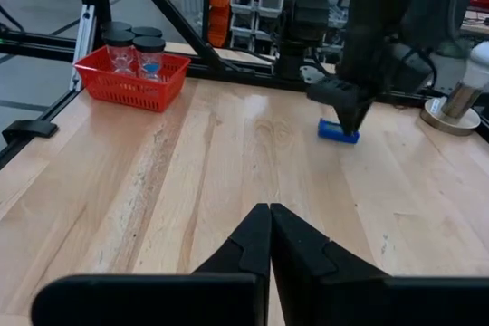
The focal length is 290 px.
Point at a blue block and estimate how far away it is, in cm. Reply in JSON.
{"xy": [330, 128], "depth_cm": 46.4}
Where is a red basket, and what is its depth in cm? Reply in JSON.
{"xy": [146, 94], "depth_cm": 45.0}
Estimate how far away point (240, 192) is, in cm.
35.3
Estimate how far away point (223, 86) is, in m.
0.571
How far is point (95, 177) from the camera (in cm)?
34.3
